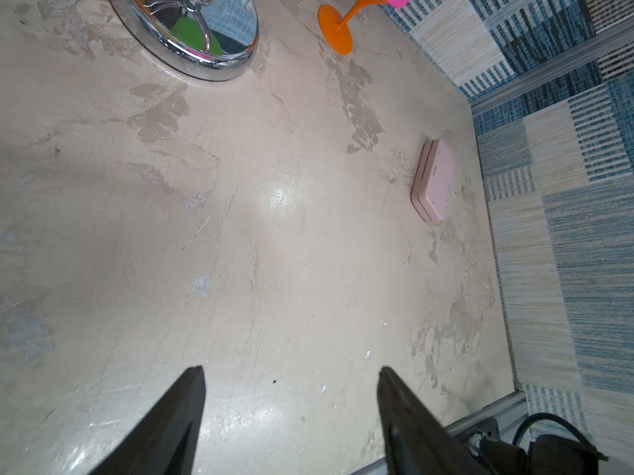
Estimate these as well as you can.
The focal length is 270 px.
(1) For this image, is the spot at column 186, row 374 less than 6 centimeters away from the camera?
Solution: no
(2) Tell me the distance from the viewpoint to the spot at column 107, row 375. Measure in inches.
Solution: 6.6
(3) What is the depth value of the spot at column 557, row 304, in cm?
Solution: 66.9
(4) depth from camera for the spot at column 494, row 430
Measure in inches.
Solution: 20.9
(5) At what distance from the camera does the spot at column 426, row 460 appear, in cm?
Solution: 6.6
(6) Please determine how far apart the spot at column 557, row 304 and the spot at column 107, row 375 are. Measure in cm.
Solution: 85.1
